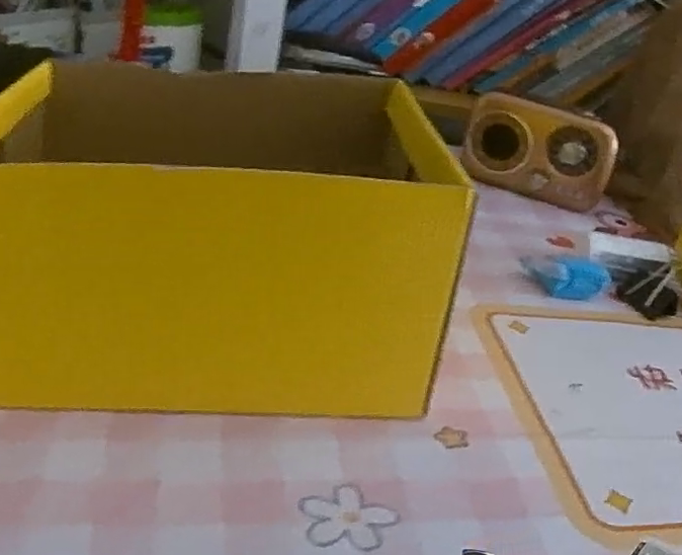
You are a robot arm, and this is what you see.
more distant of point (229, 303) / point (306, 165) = Point (306, 165)
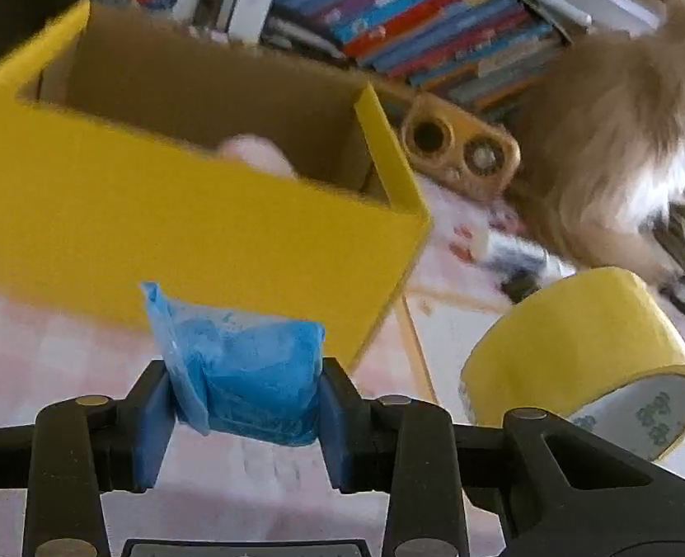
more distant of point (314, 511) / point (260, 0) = Point (260, 0)
